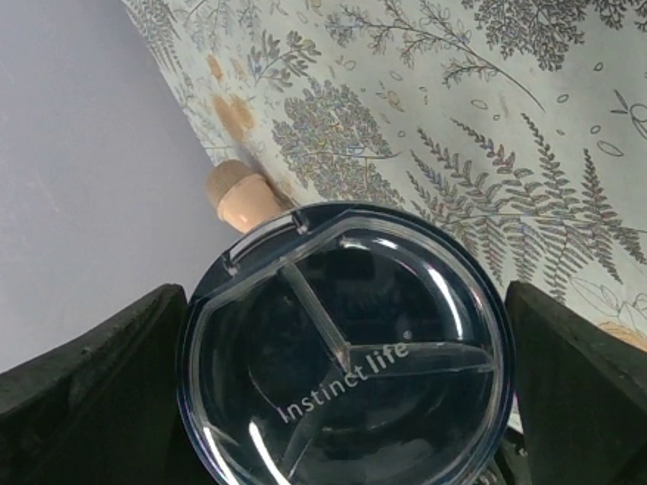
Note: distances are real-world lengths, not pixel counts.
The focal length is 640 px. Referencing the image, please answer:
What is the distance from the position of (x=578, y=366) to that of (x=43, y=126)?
25.76 inches

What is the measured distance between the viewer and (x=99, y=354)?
4.06 inches

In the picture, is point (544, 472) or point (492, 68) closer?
point (544, 472)

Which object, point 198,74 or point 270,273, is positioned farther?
point 198,74

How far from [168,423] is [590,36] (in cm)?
16.4

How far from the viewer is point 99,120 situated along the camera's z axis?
0.675m

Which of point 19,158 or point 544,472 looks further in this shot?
point 19,158

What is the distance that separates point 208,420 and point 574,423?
0.075m

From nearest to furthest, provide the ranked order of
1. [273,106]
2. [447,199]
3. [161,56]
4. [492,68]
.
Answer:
[492,68] < [447,199] < [273,106] < [161,56]

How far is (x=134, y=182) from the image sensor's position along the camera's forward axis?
0.703 m

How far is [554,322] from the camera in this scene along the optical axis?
0.113 metres

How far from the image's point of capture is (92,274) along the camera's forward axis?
70.0 centimetres

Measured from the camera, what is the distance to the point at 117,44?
66.8 cm

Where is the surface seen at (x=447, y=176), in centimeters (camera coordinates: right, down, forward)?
(6.0, -3.2, 30.5)

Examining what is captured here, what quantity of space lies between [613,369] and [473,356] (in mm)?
44

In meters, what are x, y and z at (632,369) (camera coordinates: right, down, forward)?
(0.045, 0.018, 0.091)

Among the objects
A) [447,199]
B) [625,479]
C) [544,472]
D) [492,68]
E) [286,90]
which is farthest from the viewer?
[286,90]

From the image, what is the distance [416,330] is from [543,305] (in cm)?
2.7

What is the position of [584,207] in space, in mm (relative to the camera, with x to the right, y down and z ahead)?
(100, -14, 239)

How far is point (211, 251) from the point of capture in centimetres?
75.9

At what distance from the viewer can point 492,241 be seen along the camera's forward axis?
1.003 feet

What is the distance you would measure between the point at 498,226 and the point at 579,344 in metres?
0.200

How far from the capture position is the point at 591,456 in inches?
3.71
